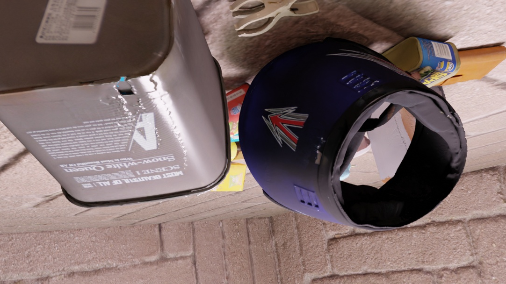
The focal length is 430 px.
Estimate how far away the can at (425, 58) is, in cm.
67.1
